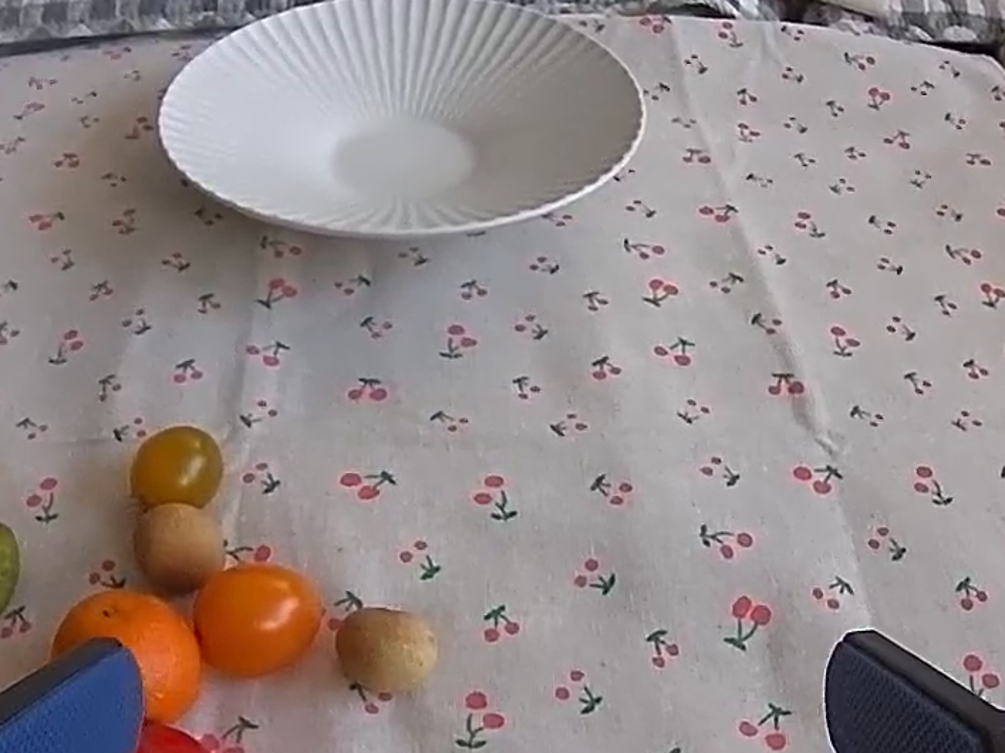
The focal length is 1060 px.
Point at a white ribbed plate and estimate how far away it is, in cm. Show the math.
Position in the image: (404, 115)
Edges: (159, 116), (643, 116)
Apparent span = 643 - 159 = 484 px
Actual span ≈ 21.4 cm
Distance = focal length * actual span / apparent span = 1060 * 21.4 / 484 = 46.9 cm
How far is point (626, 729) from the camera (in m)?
0.288
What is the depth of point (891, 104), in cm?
53.8
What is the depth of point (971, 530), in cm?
34.0
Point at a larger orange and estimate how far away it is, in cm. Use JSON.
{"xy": [135, 610], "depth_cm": 27.4}
